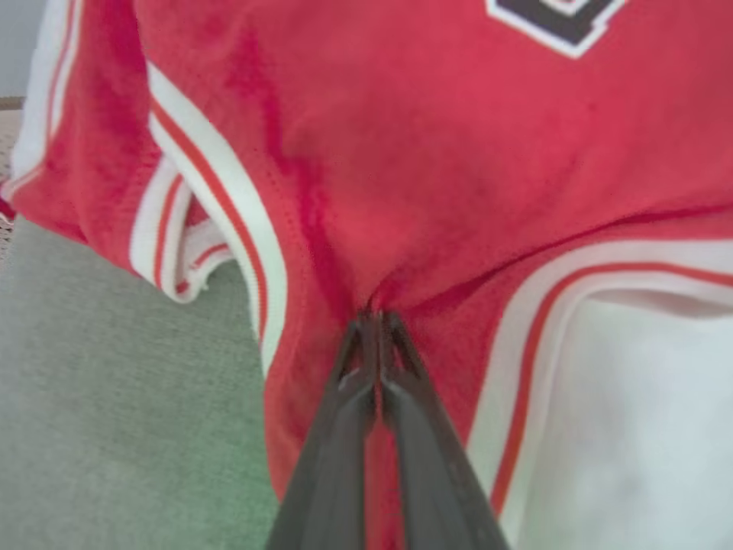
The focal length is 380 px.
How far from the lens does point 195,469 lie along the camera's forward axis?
0.14 m

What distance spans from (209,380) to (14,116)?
1.777ft

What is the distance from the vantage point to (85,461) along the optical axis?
144mm

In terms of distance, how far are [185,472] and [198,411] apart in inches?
0.86

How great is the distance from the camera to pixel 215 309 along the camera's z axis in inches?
5.94

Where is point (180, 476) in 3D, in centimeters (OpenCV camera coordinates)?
(-6.8, 7.4, 13.9)

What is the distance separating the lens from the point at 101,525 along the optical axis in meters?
0.14

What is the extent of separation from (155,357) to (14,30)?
0.57 m

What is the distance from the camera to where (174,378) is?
0.483ft

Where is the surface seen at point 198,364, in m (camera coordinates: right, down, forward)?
(-0.065, 0.035, 0.147)

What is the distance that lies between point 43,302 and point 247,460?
11.3 centimetres

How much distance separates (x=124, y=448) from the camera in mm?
144

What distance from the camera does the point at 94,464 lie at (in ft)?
0.47

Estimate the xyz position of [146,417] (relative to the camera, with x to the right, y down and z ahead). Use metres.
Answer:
(-0.084, 0.055, 0.145)

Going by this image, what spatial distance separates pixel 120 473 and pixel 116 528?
19mm

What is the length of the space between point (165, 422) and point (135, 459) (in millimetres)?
17

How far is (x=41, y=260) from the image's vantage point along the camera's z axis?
0.540 ft

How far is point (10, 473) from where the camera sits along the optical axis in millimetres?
147
